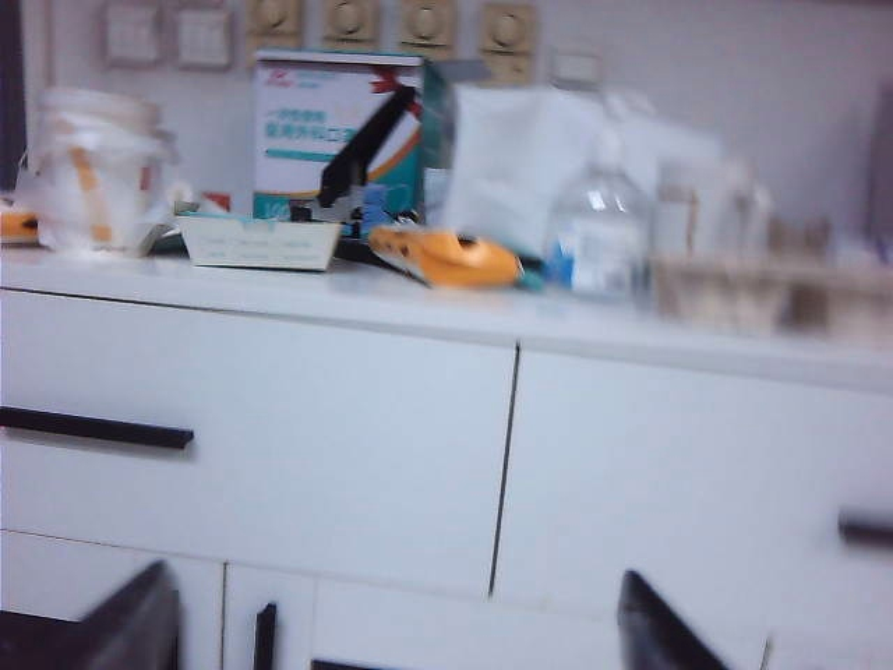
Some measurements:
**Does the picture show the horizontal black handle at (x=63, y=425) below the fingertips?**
no

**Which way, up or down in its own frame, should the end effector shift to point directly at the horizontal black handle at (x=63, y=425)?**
down

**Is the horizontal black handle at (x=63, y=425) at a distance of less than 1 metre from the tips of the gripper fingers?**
yes

